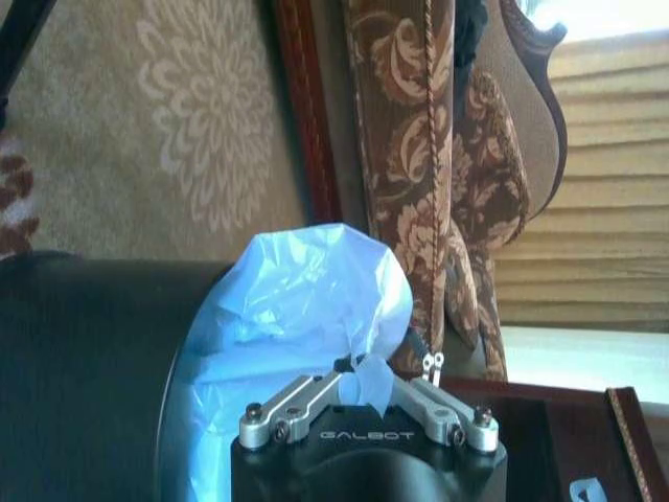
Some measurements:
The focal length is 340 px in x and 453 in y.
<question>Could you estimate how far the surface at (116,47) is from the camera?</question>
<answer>0.5 m</answer>
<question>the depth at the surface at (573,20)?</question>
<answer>1.9 m</answer>
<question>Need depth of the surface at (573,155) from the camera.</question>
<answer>2.3 m</answer>
